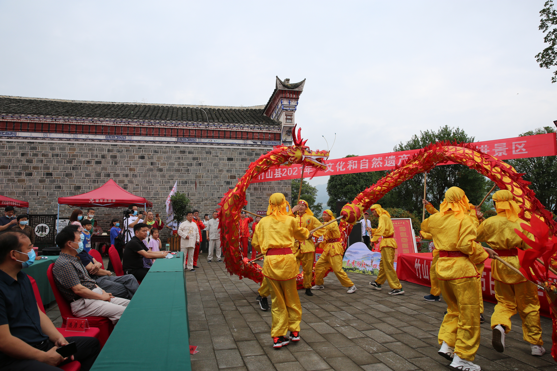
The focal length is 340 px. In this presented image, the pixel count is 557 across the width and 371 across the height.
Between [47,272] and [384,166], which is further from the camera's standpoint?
[384,166]

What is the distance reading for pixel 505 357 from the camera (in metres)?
3.41

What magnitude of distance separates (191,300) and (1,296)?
12.5 feet

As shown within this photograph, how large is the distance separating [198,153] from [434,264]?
394 inches

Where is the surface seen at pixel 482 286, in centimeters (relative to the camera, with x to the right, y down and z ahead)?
(346, 170, 568)

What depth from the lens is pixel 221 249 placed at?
9000mm

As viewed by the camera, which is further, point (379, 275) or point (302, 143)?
point (379, 275)

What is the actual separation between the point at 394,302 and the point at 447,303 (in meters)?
2.30

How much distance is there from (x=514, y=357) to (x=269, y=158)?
3949mm

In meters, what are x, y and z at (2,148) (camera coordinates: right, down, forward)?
(-9.91, -1.32, 12.05)

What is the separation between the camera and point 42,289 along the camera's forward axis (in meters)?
5.14

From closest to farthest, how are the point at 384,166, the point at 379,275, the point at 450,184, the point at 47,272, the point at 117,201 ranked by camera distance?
the point at 47,272 → the point at 379,275 → the point at 384,166 → the point at 117,201 → the point at 450,184

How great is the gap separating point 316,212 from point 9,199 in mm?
35262

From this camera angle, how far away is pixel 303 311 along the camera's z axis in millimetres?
5137

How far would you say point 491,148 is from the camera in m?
6.54

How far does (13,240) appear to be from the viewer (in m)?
2.29

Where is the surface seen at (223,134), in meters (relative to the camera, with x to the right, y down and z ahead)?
(-2.23, -2.06, 13.61)

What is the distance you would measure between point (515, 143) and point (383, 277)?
136 inches

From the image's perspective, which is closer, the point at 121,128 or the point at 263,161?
the point at 263,161

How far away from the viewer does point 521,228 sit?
381 centimetres

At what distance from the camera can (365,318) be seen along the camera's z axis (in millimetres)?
4723

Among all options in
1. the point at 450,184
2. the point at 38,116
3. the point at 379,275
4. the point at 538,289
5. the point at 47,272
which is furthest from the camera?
the point at 450,184

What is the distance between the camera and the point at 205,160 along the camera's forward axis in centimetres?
1336
